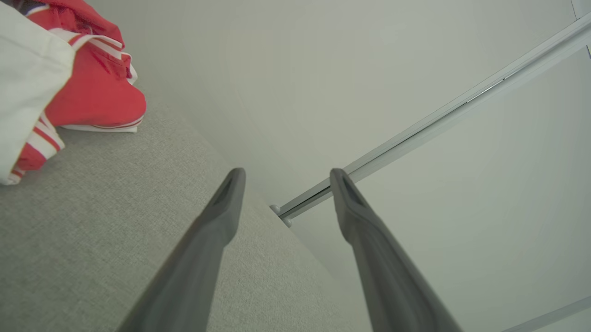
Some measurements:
### Calculate the distance from point <302, 102> to point <52, 206>. I need it in metres. Answer in JSON.
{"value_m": 0.579}

### Depth to point <331, 79>, please. I need it in metres. Answer in JSON.
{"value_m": 0.636}

### how far point <91, 207> from point <511, 304>
I need it in metres. Answer in JSON.
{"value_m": 1.472}

### What's the depth of point <52, 206> in this frame? I need it in metres. Answer in JSON.
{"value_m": 0.166}

### What is the Euclidean distance between point <365, 253> and point <430, 180>? I need it in metres. Answer in JSON.
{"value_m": 0.790}

### Can you see whether point <511, 304> or point <365, 253> is farther from the camera? Answer in JSON.
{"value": "point <511, 304>"}

### What's the depth to point <302, 102>? I need it in metres. Answer in JSON.
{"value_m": 0.664}

